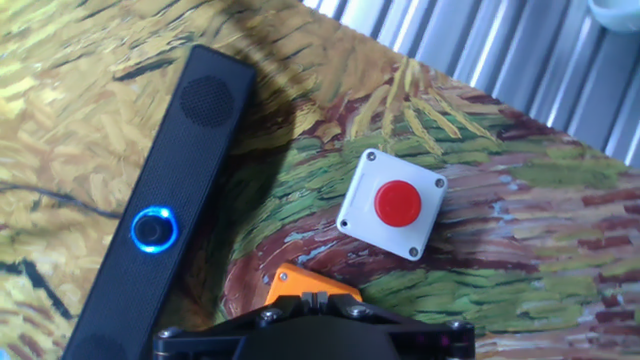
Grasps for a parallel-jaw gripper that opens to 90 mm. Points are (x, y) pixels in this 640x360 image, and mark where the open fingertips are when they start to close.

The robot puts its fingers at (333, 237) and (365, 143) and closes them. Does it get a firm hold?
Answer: Yes

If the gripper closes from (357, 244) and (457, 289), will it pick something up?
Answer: No

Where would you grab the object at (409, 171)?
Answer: [[337, 184], [437, 223]]

